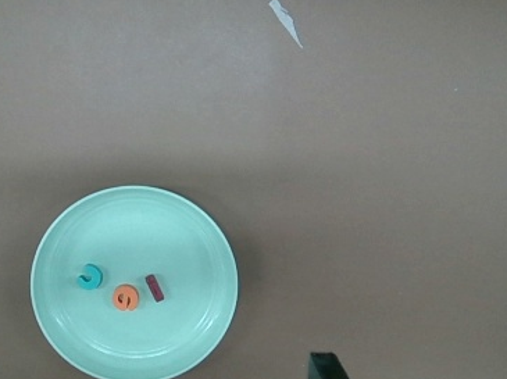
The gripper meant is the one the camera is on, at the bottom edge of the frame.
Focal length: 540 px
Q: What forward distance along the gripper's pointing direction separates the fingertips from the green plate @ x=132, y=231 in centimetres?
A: It's 36.0cm.
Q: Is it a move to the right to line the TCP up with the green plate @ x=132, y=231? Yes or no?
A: no
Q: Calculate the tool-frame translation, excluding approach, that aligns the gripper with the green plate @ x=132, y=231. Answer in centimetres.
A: The gripper should go 4.1cm to the left and 3.7cm down.
